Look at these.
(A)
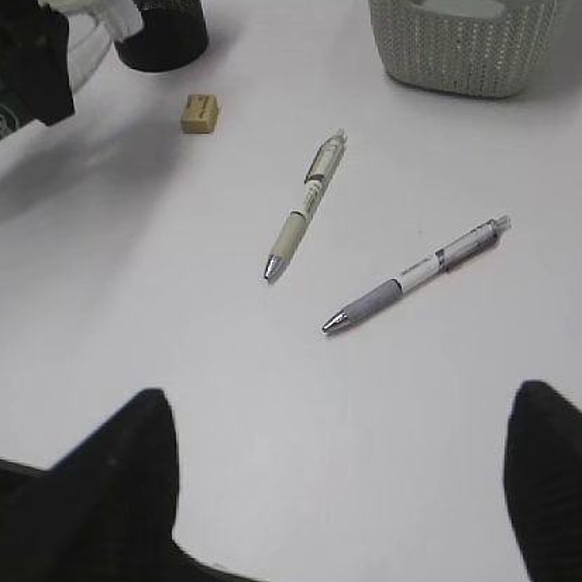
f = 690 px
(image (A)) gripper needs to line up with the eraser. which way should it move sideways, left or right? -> left
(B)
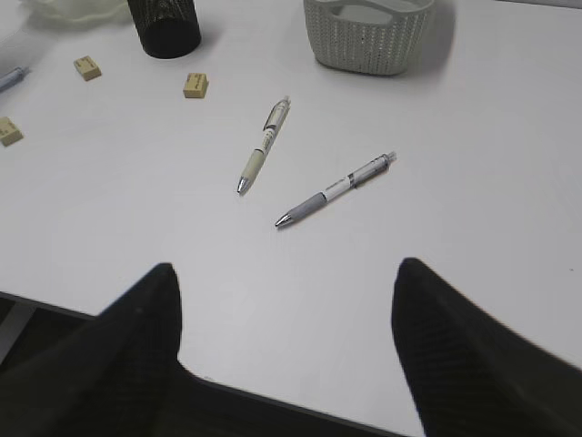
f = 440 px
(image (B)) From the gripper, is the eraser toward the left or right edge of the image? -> left
